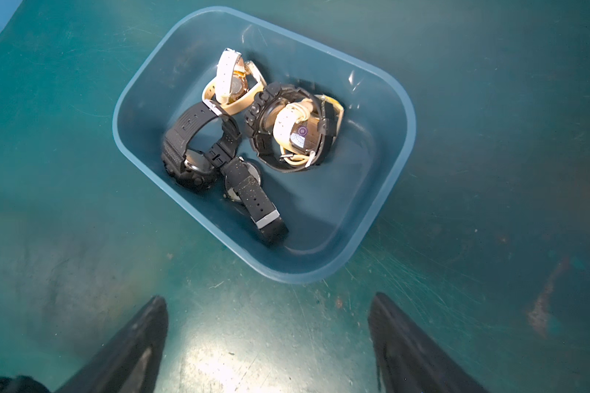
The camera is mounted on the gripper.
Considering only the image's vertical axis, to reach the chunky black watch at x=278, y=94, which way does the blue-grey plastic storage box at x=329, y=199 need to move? up
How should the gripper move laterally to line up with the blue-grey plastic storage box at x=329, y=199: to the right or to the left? right
